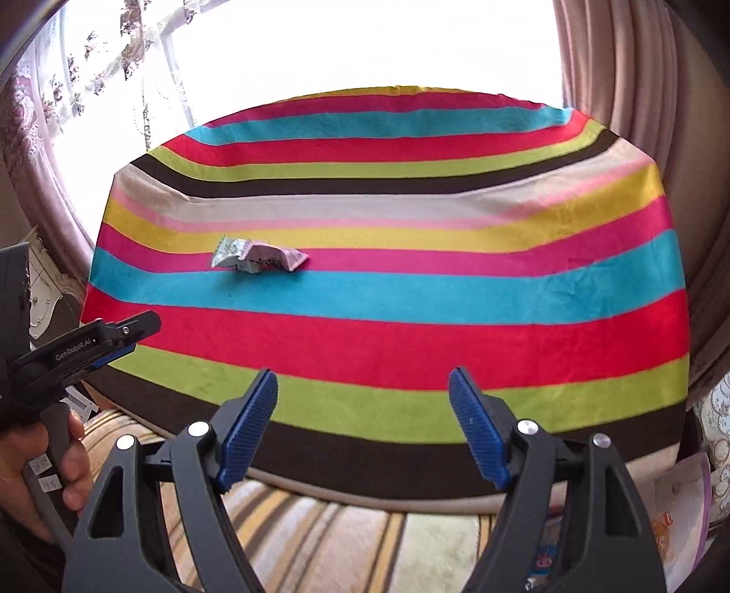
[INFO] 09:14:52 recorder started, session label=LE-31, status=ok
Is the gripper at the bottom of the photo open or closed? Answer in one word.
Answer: Open
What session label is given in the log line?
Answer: The session label is LE-31.
The spot at (x=319, y=538) vs the surface at (x=249, y=83): is the first one nearer the camera? Write 1 for yes and 0 for no.
Answer: 1
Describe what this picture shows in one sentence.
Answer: A black gripper with blue pads faces a surface covered by a colorful striped cloth with a small crumpled packet on it, while a hand holds another black device at the left and a bright window with curtains stands behind.
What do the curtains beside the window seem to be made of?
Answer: The curtains seem to be made of fabric.
